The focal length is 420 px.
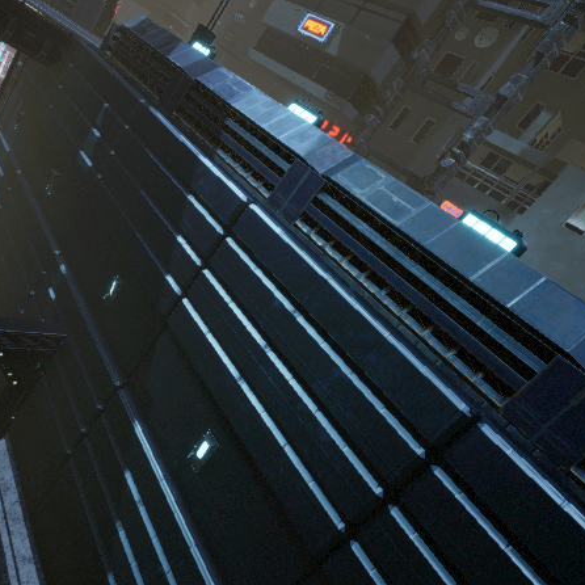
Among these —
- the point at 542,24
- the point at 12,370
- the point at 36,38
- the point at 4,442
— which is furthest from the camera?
the point at 542,24

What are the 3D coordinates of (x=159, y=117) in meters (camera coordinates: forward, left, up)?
(11.61, 3.90, 5.12)

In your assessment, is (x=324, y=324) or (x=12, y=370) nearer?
(x=324, y=324)

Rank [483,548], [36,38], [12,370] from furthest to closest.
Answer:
[36,38], [12,370], [483,548]

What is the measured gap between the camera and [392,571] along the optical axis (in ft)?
21.9

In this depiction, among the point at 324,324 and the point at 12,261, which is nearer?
the point at 324,324

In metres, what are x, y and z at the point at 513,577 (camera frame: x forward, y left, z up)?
(5.92, -2.76, -3.62)

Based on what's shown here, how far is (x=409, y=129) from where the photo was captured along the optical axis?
21116mm

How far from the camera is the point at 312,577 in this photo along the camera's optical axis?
24.7ft

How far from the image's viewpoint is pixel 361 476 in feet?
23.3

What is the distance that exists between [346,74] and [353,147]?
145 inches

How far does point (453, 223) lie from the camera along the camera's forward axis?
787cm

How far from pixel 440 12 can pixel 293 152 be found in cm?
1543

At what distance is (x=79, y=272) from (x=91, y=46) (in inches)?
375

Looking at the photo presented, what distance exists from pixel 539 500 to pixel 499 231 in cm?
470

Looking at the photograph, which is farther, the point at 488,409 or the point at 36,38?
the point at 36,38

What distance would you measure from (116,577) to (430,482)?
794 cm

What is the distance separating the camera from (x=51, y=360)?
41.5 ft

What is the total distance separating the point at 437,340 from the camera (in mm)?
7257

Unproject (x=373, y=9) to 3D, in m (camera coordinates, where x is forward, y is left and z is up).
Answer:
(20.07, -3.79, 13.63)

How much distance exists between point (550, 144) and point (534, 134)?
2.75 meters

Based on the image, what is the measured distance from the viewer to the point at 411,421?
6.82m

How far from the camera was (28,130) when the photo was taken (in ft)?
56.1
